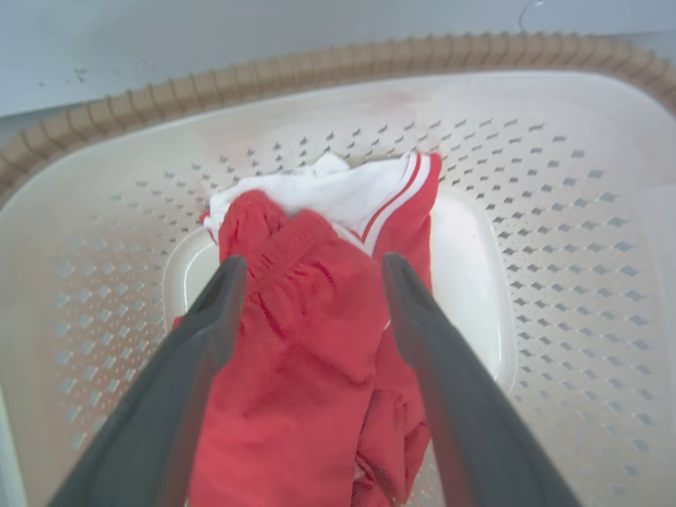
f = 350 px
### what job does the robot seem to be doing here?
it seems to be handling laundry in a basket.

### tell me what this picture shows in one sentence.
a gripper with two dark fingers reaches over a pale plastic basket with a tan rim that has red and white clothes in it.

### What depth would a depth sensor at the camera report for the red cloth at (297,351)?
19.2 centimeters.

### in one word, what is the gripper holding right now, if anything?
nothing

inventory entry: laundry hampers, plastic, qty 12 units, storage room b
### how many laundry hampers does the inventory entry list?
12 units

